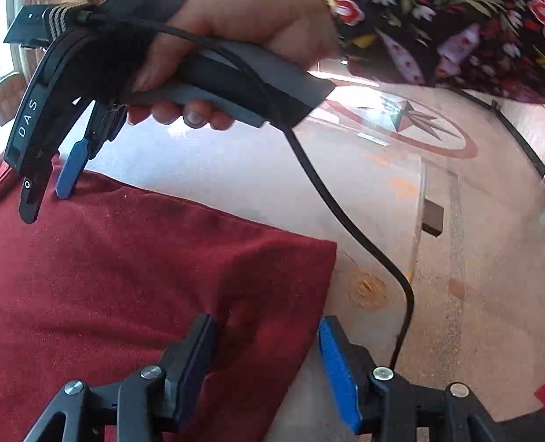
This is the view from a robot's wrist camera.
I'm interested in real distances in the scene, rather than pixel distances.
* **direct distance the point at [148, 275]–the point at [337, 364]:** 0.111m
* **Euclidean distance the point at [229, 235] to the point at [135, 89]:** 0.105m
* **closest between the point at [135, 89] and the point at [160, 408]:** the point at [160, 408]
